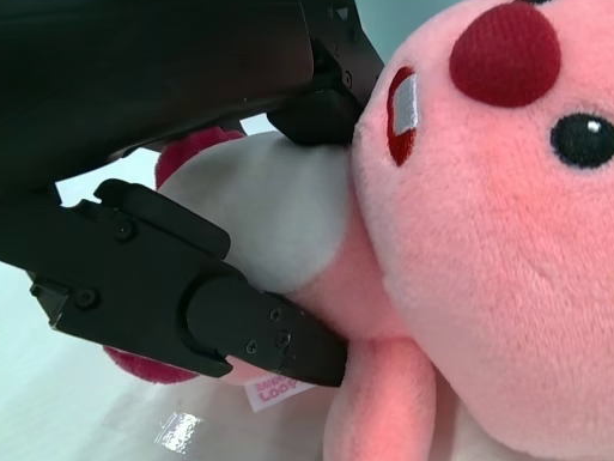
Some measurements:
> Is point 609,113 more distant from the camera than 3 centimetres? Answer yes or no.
yes
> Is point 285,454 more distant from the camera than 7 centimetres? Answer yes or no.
yes
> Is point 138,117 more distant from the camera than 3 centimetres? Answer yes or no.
yes
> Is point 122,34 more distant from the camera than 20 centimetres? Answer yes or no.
no
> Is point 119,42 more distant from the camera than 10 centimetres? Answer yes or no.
no
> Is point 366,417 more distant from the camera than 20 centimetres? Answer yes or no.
no
